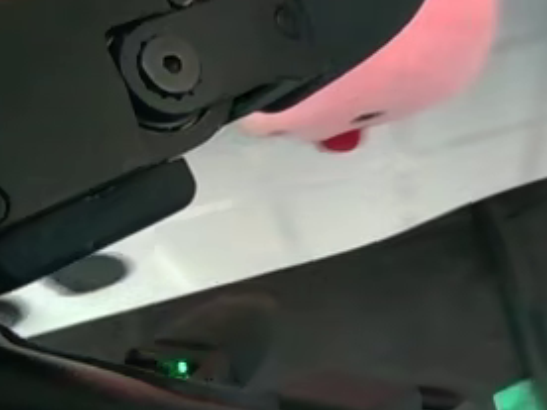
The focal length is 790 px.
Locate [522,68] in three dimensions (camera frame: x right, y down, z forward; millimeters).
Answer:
(143, -78, 442)

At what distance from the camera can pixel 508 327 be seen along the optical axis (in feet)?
2.991

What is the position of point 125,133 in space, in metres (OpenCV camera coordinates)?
(-0.016, -0.008, 0.087)

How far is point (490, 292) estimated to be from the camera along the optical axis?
0.942m

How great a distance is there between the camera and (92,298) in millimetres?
578

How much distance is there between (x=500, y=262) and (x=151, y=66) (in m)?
0.913

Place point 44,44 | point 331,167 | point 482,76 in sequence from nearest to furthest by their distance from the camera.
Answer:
1. point 44,44
2. point 482,76
3. point 331,167

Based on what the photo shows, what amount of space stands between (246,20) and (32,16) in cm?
2.5

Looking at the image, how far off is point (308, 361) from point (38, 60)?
87.3 cm

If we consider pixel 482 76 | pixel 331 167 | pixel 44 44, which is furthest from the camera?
pixel 331 167

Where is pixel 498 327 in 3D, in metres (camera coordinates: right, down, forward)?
(0.271, 0.148, 0.916)

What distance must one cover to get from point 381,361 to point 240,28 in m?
0.859

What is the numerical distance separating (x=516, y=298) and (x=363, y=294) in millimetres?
185

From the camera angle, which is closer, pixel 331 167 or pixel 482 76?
pixel 482 76

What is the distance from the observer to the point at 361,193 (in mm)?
533

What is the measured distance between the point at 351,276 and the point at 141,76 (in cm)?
89.9

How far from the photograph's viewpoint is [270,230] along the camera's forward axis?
0.550 m

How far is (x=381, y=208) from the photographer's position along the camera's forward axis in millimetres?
561

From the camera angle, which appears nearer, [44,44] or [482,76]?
[44,44]

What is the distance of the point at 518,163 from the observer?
1.790 feet

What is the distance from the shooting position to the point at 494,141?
1.674 feet

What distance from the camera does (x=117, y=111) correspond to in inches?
3.42
